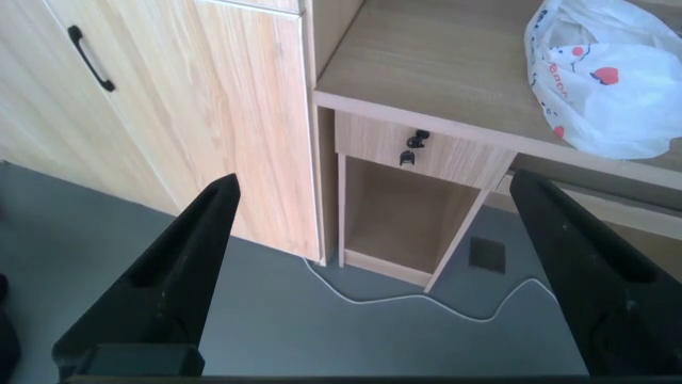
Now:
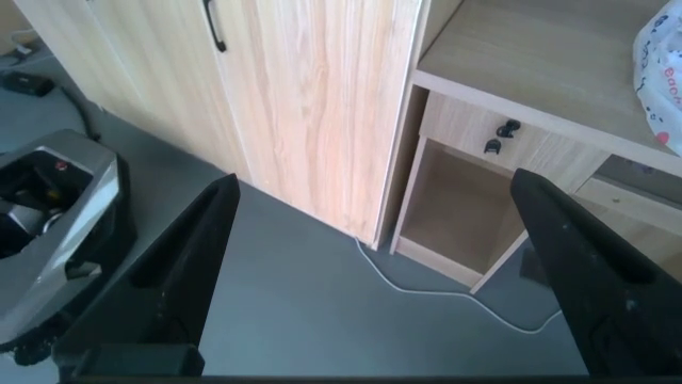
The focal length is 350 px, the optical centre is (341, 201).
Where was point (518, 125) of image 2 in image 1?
[427, 134]
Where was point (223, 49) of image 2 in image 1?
[111, 88]
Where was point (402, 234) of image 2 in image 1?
[346, 247]
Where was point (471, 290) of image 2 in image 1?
[425, 289]
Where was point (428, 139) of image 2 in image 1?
[347, 156]
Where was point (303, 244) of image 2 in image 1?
[248, 273]
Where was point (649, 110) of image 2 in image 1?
[544, 105]
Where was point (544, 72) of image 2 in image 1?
[444, 76]
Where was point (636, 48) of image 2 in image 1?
[526, 44]
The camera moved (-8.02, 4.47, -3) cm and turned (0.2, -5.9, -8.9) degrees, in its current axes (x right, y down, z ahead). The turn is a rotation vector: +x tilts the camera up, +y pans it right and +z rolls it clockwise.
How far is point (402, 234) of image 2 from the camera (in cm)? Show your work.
Same point in image 1: (346, 247)
Lens distortion: small
With the camera's turn undone = (346, 247) rotated by (-0.2, 5.9, 8.9) degrees = (375, 252)
Parallax in x = 375 - 402 = -27 px
Pixels from centre = 375 - 341 = 34 px
Depth = (focal length * move right - pixels from centre * move ahead) / parallax = (350 * (-8.02) - 34 * (-3)) / (-27) = (-2807 - (-102)) / (-27) = -2705 / (-27) = 100.2 cm
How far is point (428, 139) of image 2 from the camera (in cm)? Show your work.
Same point in image 1: (347, 156)
Lens distortion: small
With the camera's turn undone = (347, 156) rotated by (-0.2, 5.9, 8.9) degrees = (390, 161)
Parallax in x = 390 - 428 = -38 px
Pixels from centre = 390 - 341 = 49 px
Depth = (focal length * move right - pixels from centre * move ahead) / parallax = (350 * (-8.02) - 49 * (-3)) / (-38) = (-2807 - (-147)) / (-38) = -2660 / (-38) = 70.0 cm
